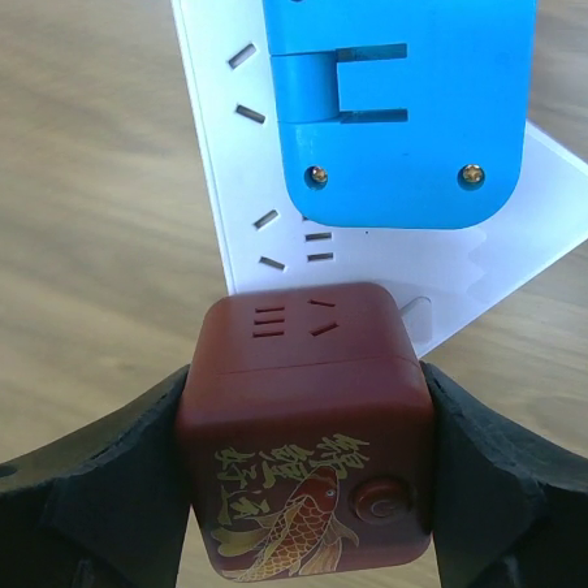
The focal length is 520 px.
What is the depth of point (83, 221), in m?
0.264
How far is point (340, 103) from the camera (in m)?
0.103
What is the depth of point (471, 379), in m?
0.246
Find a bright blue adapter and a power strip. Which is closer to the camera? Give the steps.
Bright blue adapter: pixel (403, 86), depth ≈ 9.7 cm
Power strip: pixel (445, 277), depth ≈ 14.7 cm
Depths: 9.7 < 14.7
Answer: bright blue adapter
